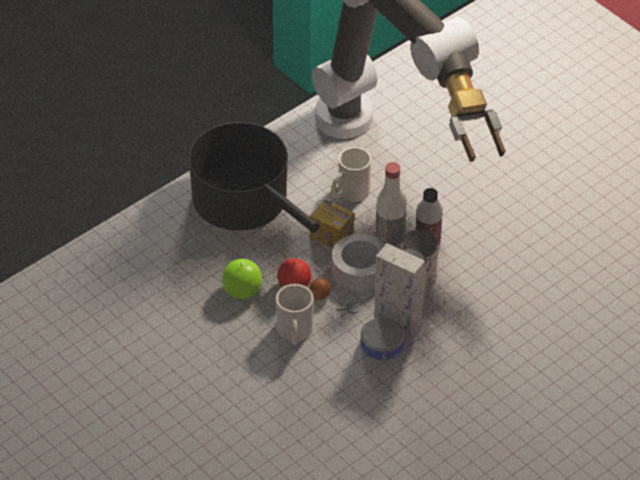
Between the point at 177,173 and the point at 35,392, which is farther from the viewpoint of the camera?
the point at 177,173

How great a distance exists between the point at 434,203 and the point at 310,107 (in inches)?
19.42

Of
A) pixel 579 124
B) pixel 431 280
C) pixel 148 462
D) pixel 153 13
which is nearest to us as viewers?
pixel 148 462

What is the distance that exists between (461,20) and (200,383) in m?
0.88

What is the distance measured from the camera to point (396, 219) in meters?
4.47

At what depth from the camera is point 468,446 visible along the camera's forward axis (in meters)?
4.23

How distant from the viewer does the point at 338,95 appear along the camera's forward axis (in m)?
4.68

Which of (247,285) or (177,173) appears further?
(177,173)

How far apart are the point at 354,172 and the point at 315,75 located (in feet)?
0.84

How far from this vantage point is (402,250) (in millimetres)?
4403

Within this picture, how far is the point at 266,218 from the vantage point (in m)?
4.60

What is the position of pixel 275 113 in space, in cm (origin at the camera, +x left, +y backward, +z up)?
(12.0, -616.8, 34.2)

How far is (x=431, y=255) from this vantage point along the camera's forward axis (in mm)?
4447

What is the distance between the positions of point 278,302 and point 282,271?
11.3 centimetres

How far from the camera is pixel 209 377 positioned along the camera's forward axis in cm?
434.4

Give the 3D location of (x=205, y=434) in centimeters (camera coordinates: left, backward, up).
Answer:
(21.4, -425.0, -36.3)

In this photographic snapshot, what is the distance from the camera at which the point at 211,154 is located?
468.7 centimetres
